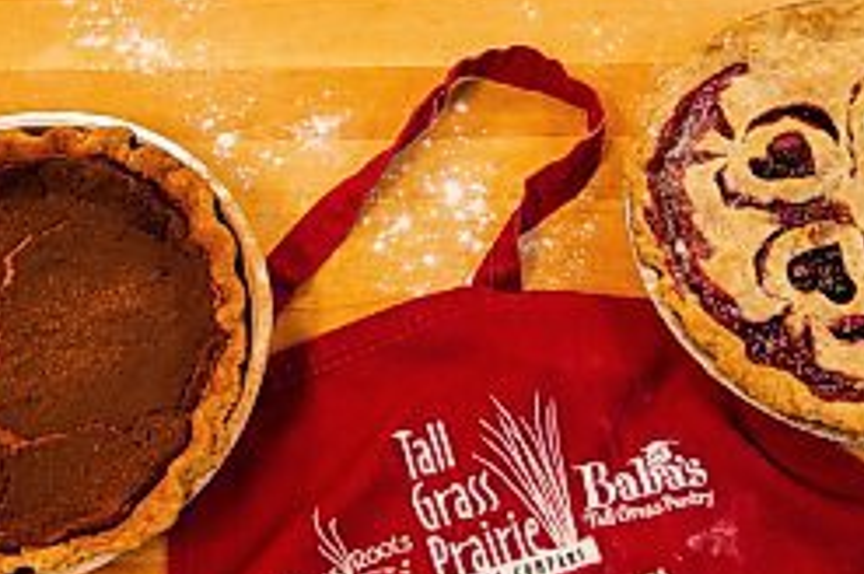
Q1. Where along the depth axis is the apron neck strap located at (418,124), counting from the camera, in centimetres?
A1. It's 94.0 centimetres away.

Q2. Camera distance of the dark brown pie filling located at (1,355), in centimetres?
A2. It's about 83.6 centimetres away.

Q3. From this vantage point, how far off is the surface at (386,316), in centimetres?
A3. The surface at (386,316) sits about 89.3 centimetres away.

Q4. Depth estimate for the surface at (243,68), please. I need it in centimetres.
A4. That's 98.6 centimetres.

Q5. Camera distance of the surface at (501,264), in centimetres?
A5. It's roughly 90.0 centimetres from the lens.

